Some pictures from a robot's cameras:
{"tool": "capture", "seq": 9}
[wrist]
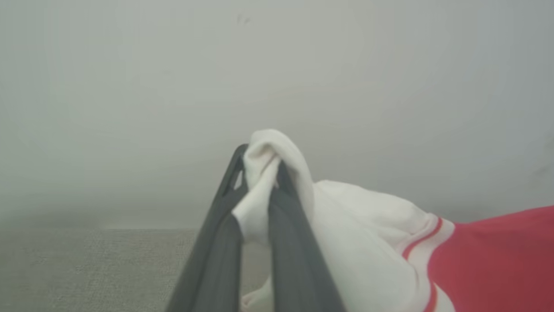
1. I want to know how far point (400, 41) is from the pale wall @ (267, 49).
212 millimeters
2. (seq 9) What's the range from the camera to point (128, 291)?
289 millimeters
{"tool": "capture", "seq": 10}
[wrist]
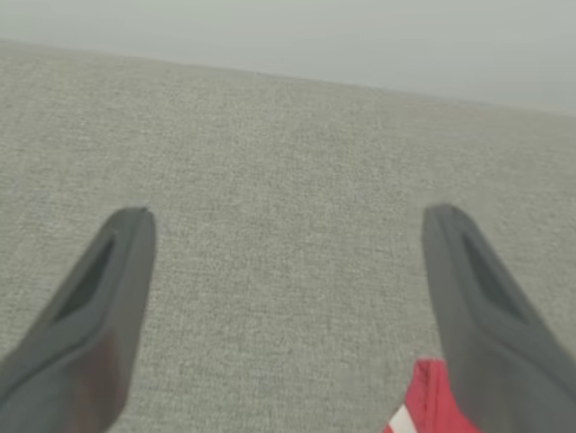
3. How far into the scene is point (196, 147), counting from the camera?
352 millimeters
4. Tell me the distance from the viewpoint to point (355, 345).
254 millimeters
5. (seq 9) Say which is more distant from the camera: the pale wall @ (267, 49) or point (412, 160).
Point (412, 160)
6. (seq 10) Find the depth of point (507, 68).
632 millimeters
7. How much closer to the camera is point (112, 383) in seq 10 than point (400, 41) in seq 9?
350 millimeters
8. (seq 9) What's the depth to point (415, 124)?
516 millimeters
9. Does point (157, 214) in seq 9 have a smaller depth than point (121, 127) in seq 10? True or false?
False
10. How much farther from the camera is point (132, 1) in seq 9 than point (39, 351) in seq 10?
288 millimeters
